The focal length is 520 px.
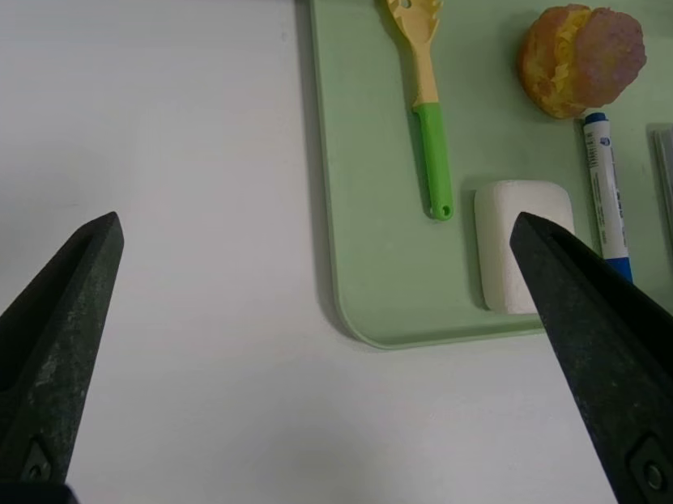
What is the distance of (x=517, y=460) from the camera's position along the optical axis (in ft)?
1.19

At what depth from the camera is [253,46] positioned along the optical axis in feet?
1.05

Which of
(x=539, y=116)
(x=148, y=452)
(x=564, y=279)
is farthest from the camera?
(x=539, y=116)

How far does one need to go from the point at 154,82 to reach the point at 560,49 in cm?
26.7

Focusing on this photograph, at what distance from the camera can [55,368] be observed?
0.252 ft

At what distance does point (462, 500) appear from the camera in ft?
1.13

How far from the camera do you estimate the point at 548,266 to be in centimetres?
11.2

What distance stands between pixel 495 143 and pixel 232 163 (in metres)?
0.19

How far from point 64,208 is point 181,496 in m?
0.17

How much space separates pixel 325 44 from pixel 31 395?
1.025 ft

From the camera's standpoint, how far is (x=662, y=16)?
46.4 centimetres

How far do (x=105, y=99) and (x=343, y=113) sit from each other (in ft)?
0.48

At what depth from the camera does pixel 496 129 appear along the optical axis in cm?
38.5

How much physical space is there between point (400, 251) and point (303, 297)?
0.07 metres

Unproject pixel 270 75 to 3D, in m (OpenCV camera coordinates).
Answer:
(-0.042, -0.111, 0.323)

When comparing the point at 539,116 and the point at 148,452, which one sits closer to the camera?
the point at 148,452

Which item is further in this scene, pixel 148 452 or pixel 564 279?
pixel 148 452

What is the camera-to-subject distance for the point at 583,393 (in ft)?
0.33

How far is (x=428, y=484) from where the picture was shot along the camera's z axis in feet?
1.10

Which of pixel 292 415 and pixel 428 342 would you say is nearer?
pixel 292 415

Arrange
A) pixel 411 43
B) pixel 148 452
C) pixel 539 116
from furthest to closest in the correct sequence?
pixel 539 116
pixel 411 43
pixel 148 452

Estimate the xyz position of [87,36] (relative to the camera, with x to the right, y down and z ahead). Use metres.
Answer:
(-0.143, -0.125, 0.283)

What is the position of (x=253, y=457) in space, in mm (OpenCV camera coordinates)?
(-48, 117, 295)
